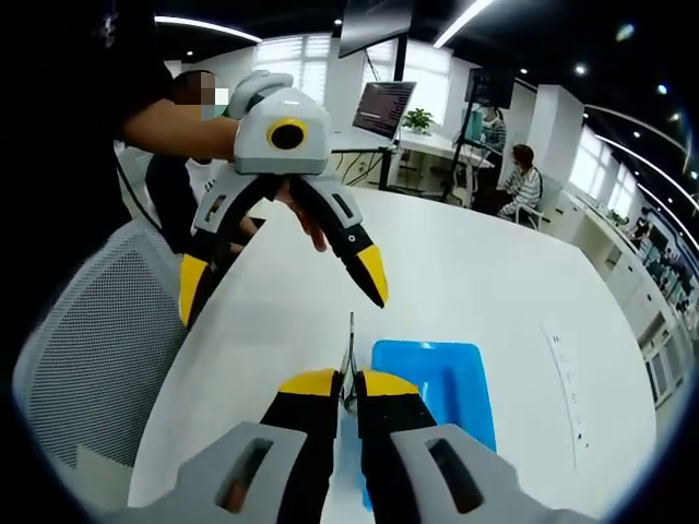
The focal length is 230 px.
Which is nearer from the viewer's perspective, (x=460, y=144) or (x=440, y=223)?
(x=440, y=223)

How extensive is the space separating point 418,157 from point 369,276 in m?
3.02

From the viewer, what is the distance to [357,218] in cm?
19.2

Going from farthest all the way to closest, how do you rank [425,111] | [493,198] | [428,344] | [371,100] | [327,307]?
[425,111] → [493,198] → [371,100] → [327,307] → [428,344]

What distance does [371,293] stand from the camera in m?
0.19

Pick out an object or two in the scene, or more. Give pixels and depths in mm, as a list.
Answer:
- monitor (389,108): 661 mm

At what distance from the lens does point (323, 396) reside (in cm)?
8.0

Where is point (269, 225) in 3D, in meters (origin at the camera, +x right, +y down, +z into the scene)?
(-0.173, -0.087, 0.458)

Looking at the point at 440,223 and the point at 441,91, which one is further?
the point at 441,91

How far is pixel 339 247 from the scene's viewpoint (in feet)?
0.62

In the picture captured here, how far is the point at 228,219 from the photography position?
0.16 metres

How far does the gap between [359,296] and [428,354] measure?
140mm

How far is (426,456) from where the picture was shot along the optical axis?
0.04 metres

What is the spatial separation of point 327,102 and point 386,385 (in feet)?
14.62

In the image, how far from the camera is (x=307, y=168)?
175mm

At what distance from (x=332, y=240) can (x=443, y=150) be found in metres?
2.00

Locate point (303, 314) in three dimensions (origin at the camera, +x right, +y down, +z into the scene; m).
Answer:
(-0.065, 0.065, 0.300)

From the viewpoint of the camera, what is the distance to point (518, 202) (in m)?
1.53
